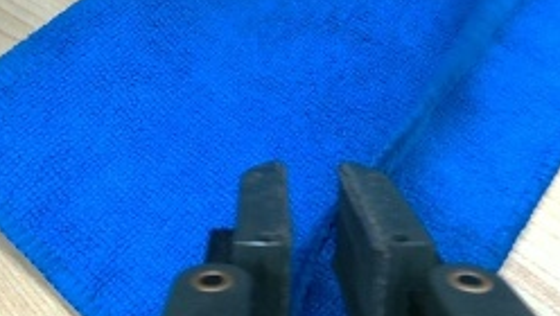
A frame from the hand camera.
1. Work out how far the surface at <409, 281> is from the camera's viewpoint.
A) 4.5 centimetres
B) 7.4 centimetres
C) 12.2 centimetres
B
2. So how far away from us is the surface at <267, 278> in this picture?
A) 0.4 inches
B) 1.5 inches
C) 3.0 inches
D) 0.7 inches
C
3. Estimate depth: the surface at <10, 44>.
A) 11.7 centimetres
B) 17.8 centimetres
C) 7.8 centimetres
B
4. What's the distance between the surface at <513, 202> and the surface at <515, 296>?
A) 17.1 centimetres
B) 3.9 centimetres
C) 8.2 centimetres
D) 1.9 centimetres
C
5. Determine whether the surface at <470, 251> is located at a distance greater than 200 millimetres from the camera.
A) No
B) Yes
A
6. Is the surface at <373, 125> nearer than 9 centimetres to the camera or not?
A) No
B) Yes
A
